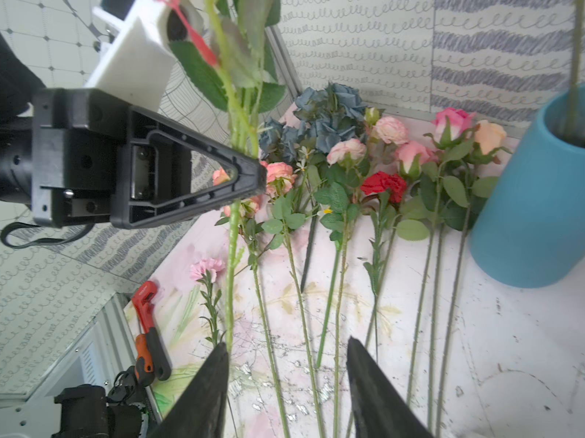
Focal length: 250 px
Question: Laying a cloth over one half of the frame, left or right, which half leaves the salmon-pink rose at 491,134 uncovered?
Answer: left

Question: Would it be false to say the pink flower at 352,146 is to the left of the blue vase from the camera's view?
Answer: no

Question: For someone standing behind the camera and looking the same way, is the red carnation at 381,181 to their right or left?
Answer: right

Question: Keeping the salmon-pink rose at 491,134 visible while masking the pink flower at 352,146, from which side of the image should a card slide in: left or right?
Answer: left

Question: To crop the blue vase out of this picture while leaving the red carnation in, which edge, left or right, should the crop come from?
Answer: right

